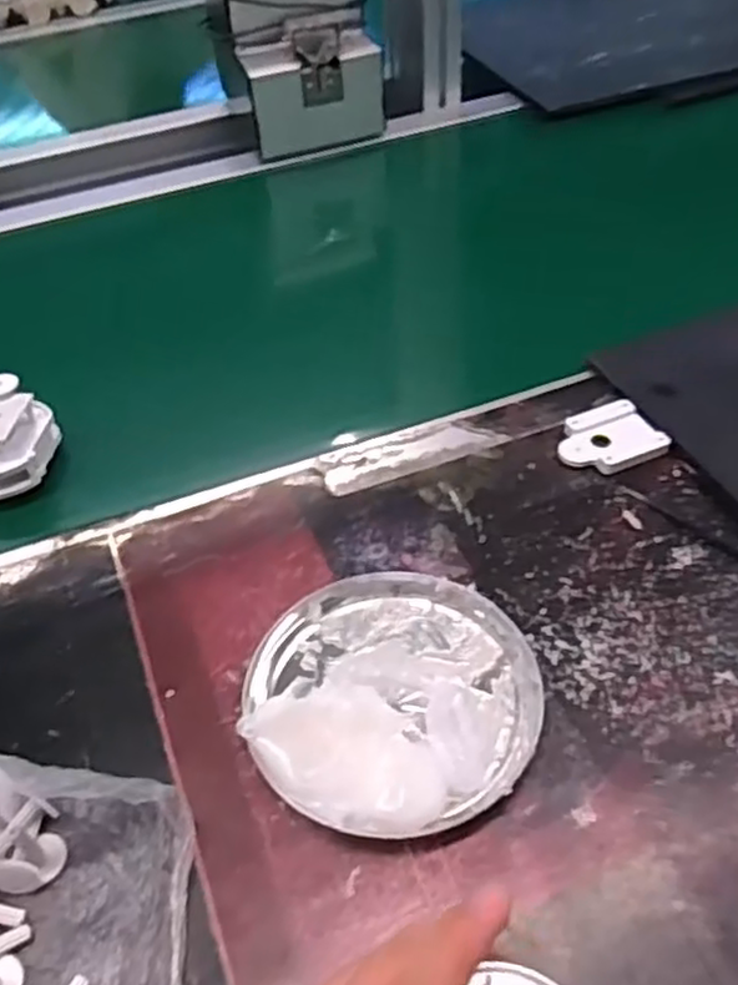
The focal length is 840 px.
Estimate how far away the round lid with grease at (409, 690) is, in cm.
37.2
